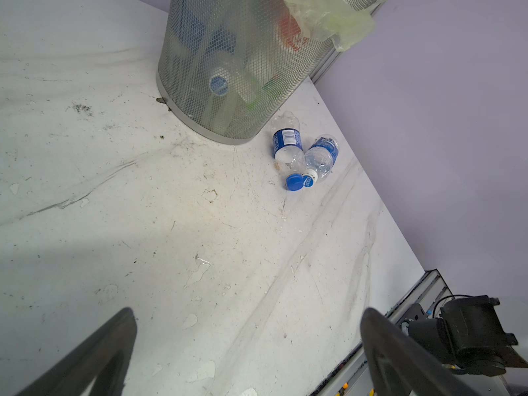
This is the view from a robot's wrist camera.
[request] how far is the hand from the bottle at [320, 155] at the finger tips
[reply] about 16.3 in
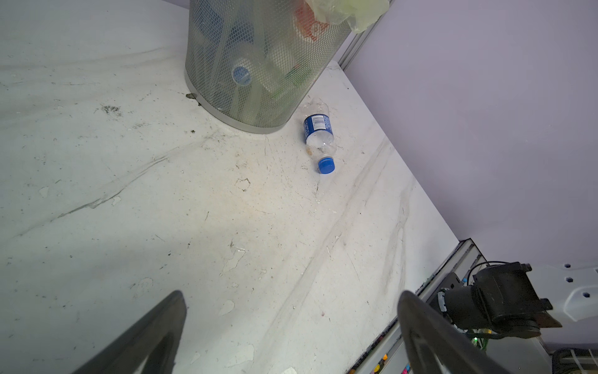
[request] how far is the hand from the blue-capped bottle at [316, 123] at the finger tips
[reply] about 14.5 in
